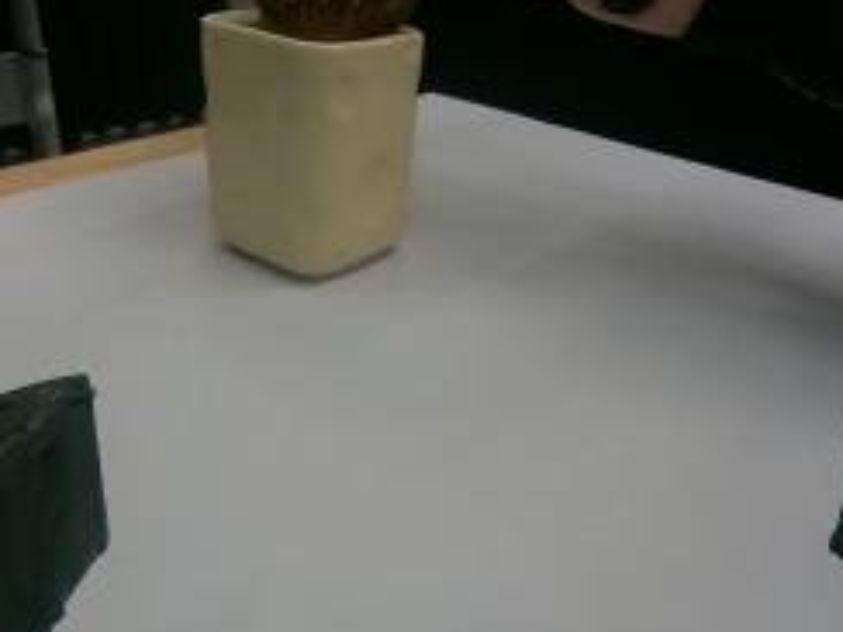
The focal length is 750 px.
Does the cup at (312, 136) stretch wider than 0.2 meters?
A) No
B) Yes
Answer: A
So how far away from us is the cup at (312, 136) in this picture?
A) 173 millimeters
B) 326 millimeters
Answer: B
